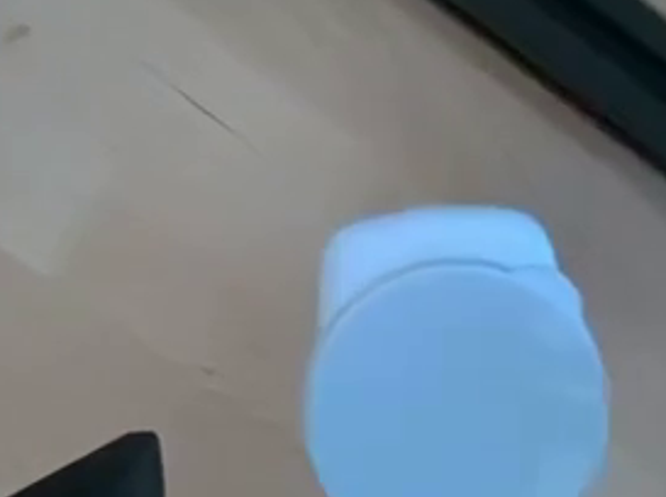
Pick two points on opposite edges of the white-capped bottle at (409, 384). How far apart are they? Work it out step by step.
Physical size ≈ 3.5 cm
Edge pixels: (306, 384), (603, 384)
Apparent size = 603 - 306 = 297 px
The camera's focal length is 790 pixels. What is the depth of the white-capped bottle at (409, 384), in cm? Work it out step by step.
Distance = focal length × physical size / apparent size = 790 × 3.5 / 297 = 9.3 cm
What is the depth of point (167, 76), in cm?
16.8
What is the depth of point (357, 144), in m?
0.17
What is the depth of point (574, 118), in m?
0.17
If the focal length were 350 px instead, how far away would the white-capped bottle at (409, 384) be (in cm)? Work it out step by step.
Distance = focal length × physical size / apparent size = 350 × 3.5 / 297 = 4.1 cm
